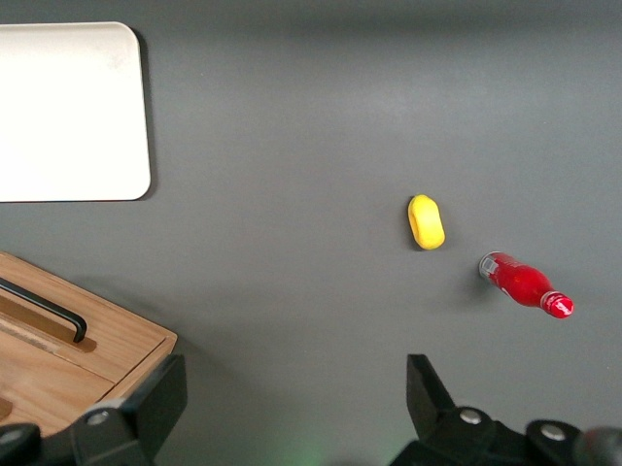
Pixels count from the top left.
Measured from the camera, the surface at <162, 86> is 573 mm away.
Going straight from the surface at <73, 119> to the surface at <496, 78> covers 656 mm.
In this image, the depth of the surface at <496, 78> is roughly 562 mm.
The straight-line distance between the surface at <505, 119> and the surface at <604, 149> is 162 mm.
As far as I can tell, the surface at <73, 119> is 581 mm from the camera.
Measured from the camera, the surface at <157, 161> is 592 mm away.
